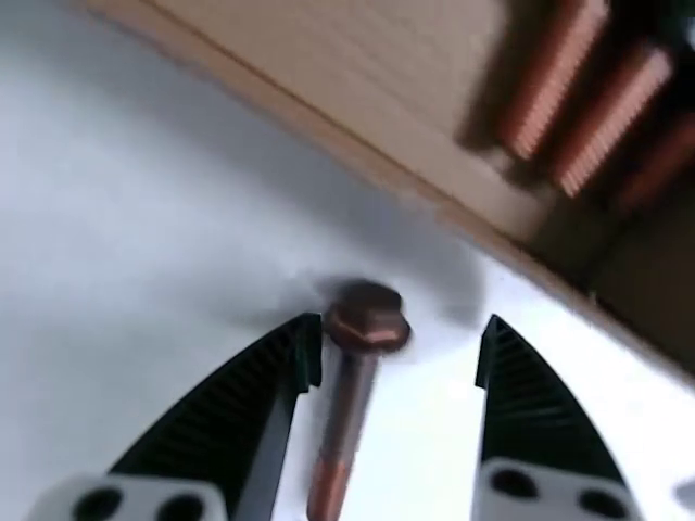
| the long copper bolt at (345, 413) depth (from camera) (centimetres) | 13.3 |
| camera range to the spot at (270, 150) (centimetres) | 11.7 |
| the spot at (533, 155) vs the spot at (457, 441) closest | spot at (533, 155) |
| distance from camera to the spot at (59, 466) (centimetres) | 13.9 |
